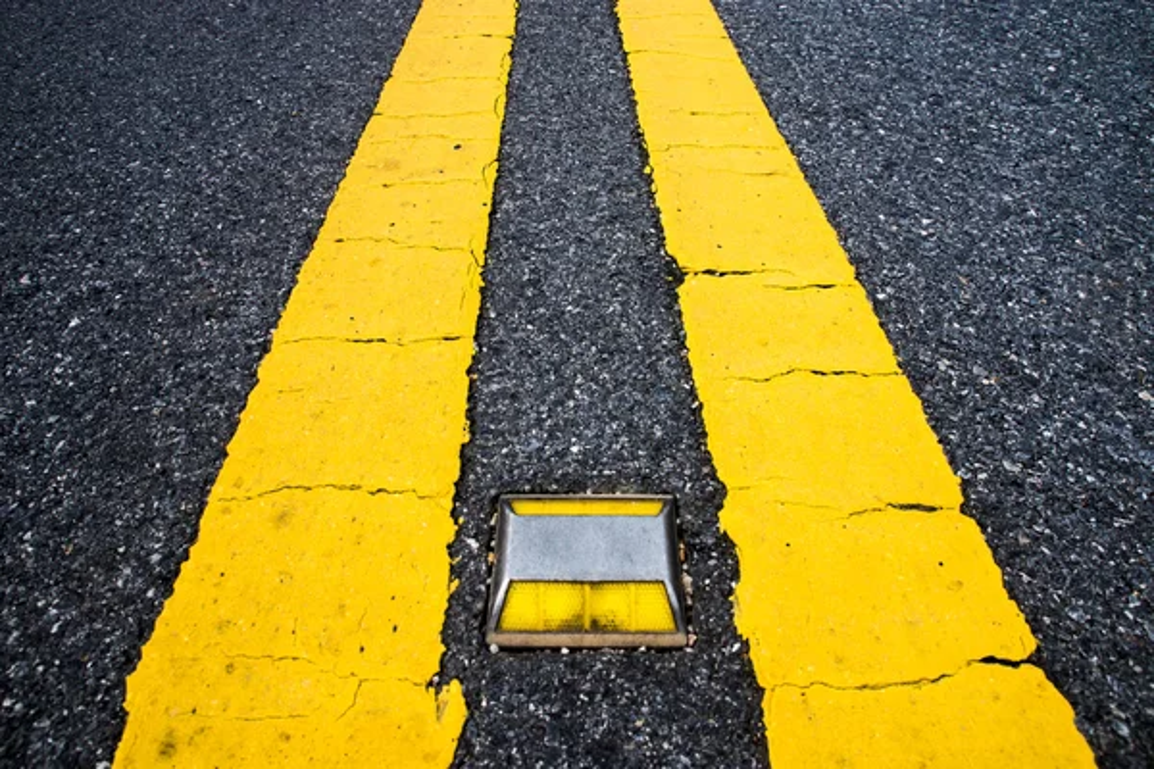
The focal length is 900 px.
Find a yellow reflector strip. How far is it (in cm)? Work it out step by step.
Pixel: (587, 608)
Edges: (504, 608), (672, 610)
Apparent size = √((672 - 504)² + (610 - 608)²) = 168 px
Physical size ≈ 8.6 cm
Depth = focal length × physical size / apparent size = 900 × 8.6 / 168 = 46.1 cm
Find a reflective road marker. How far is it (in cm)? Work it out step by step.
Pixel: (585, 571)
Edges: (493, 571), (679, 573)
Apparent size = √((679 - 493)² + (573 - 571)²) = 186 px
Physical size ≈ 9.8 cm
Depth = focal length × physical size / apparent size = 900 × 9.8 / 186 = 47.4 cm
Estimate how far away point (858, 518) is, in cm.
49.6
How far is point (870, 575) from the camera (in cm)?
47.2
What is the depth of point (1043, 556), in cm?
47.2
